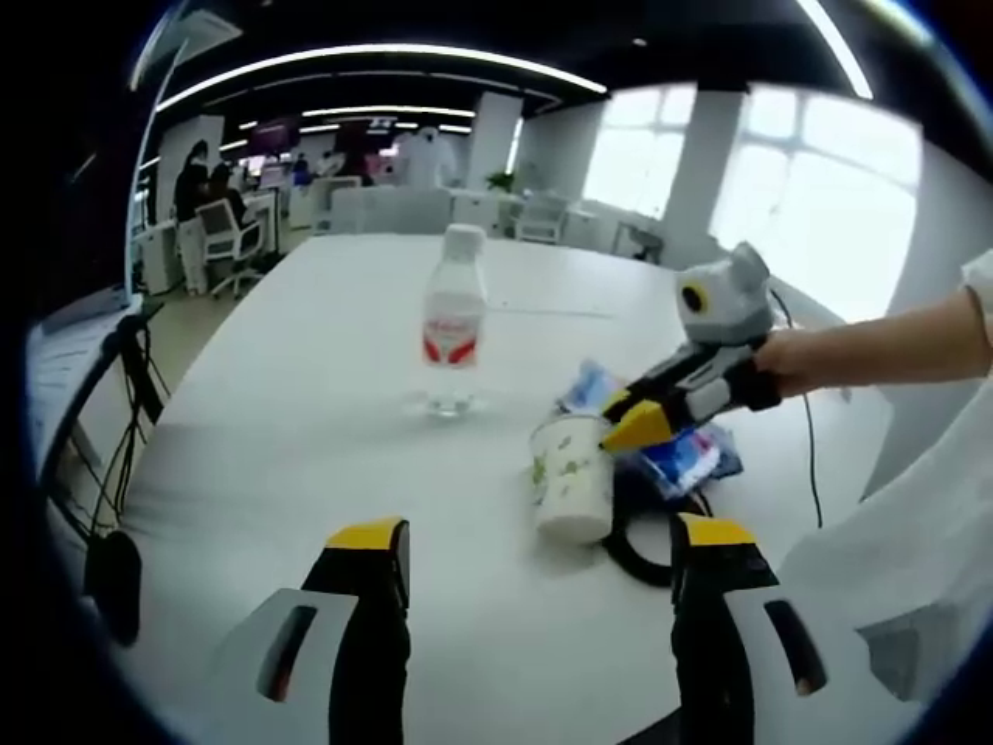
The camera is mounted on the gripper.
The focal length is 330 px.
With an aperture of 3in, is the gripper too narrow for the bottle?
no

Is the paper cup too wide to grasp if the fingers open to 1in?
yes

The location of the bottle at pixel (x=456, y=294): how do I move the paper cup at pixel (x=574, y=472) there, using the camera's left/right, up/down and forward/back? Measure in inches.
3.4in to the left; 5.1in up; 1.3in forward

